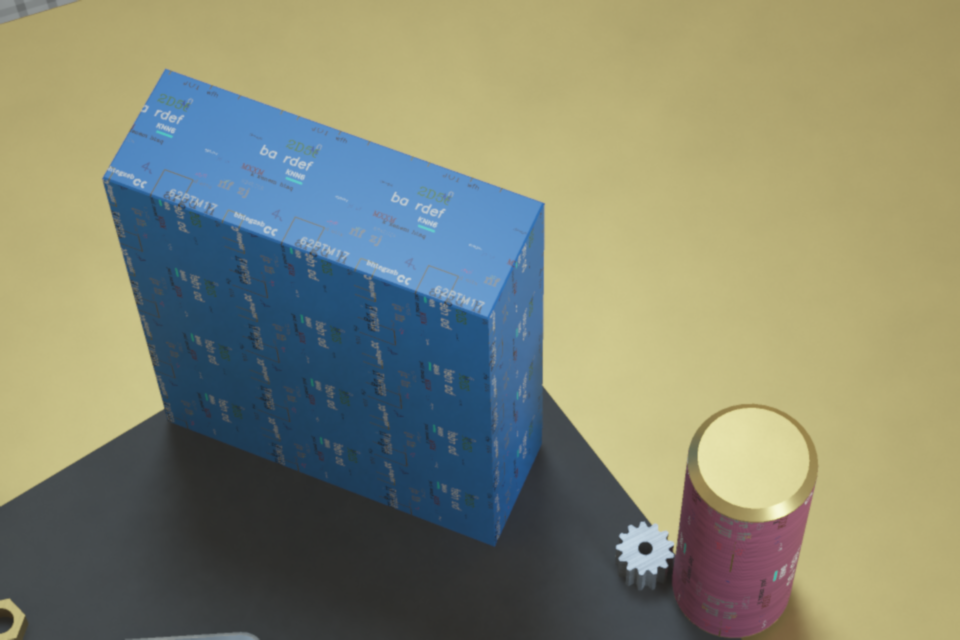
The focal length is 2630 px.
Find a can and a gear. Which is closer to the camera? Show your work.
Can: pixel (743, 519), depth ~ 105.6 cm
Gear: pixel (644, 556), depth ~ 117.1 cm
Comparison: 105.6 < 117.1
Answer: can
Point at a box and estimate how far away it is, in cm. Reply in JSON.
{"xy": [335, 302], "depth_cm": 104.5}
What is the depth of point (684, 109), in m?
1.30
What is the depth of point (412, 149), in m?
1.30
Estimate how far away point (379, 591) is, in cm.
118.4
